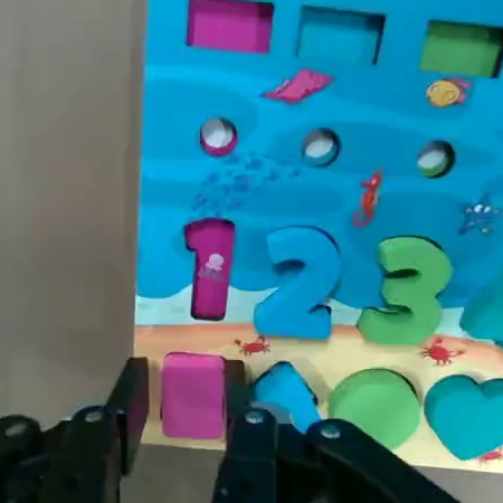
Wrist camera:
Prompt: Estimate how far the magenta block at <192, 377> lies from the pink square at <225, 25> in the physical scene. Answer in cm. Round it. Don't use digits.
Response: Twelve centimetres.

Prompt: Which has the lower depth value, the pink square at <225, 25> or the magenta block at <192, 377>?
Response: The pink square.

